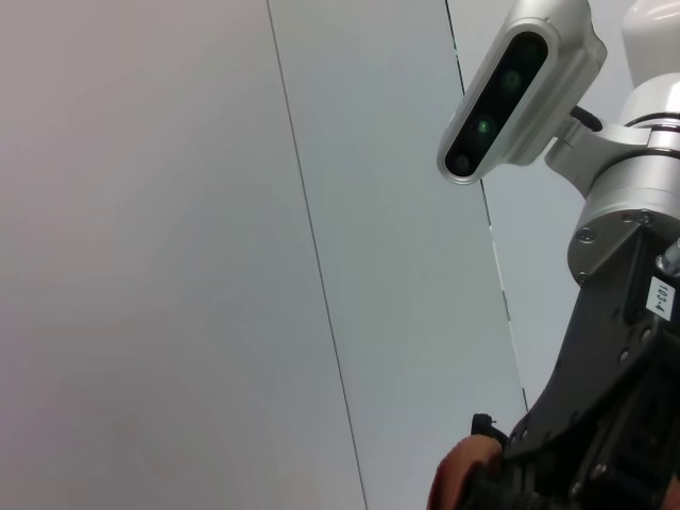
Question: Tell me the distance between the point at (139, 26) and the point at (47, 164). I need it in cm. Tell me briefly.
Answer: Around 15.0 cm, point to point.

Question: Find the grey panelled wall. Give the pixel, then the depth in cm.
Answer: (213, 266), 56.1 cm

